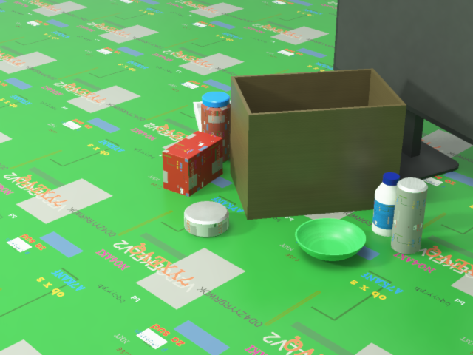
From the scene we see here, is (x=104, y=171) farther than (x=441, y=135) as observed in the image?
No

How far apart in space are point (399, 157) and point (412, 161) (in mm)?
225

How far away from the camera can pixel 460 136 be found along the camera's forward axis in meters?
1.691

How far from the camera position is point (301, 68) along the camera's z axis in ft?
7.833

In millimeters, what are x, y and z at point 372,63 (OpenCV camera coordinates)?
(305, -255, 1891)

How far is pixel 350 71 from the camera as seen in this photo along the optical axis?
1.742 meters

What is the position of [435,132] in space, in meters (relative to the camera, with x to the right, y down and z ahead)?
(0.472, -0.106, 2.004)

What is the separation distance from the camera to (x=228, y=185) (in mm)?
1762

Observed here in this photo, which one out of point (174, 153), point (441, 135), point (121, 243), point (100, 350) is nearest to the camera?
point (100, 350)

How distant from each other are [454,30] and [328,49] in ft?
2.988

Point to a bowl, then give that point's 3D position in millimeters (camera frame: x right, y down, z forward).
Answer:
[330, 239], at (174, 114, 1566)

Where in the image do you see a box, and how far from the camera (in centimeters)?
(192, 163), 169.2 centimeters

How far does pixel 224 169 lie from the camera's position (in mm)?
1825

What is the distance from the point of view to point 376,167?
1.631 m

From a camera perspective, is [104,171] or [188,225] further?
[104,171]

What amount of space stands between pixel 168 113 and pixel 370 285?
0.836 m

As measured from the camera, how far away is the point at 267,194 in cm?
161.8

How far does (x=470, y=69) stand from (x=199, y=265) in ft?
2.105

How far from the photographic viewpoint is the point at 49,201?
1695mm
